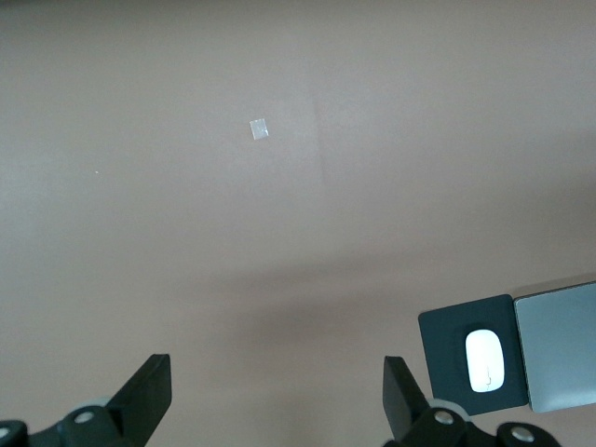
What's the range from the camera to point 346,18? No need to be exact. approximately 557 millimetres
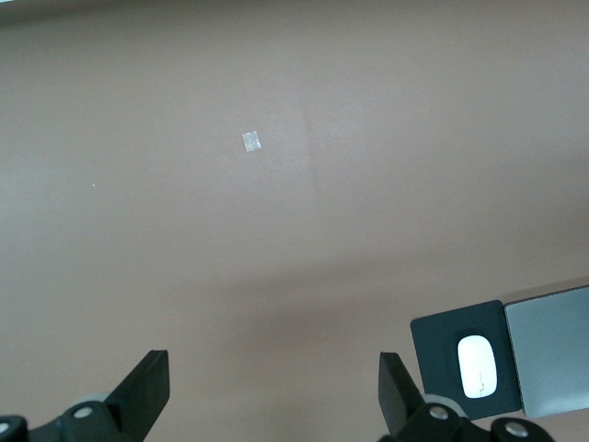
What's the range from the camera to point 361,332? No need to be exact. approximately 618 millimetres
